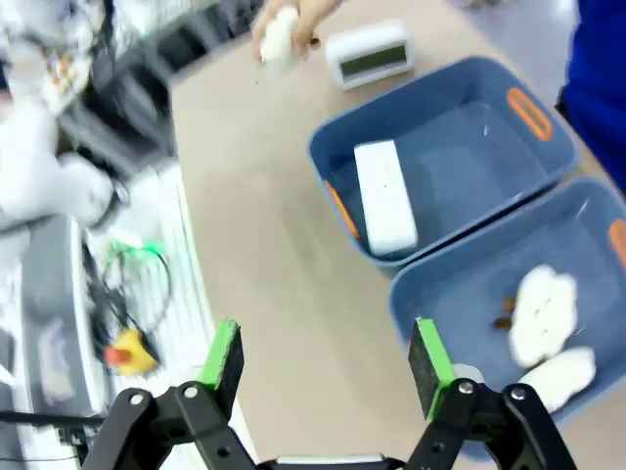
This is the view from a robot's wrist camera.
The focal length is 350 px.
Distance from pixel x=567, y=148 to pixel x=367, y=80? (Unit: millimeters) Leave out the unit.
329
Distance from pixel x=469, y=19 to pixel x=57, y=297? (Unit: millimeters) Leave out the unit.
2461
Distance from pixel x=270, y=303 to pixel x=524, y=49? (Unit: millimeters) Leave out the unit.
2001
